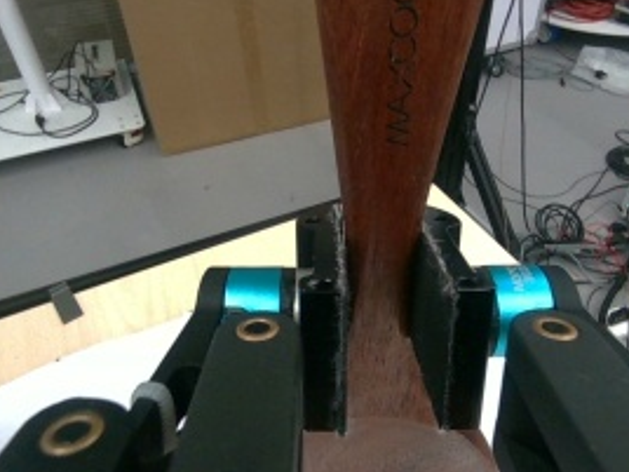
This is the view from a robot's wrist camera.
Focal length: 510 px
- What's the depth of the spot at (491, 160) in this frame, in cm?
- 179.4cm
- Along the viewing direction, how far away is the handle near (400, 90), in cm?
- 7.2cm
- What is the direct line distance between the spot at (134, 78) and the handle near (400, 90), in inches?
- 91.9in
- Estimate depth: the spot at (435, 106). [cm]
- 7.4cm
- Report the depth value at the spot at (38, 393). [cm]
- 43.8cm
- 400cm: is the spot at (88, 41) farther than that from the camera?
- no
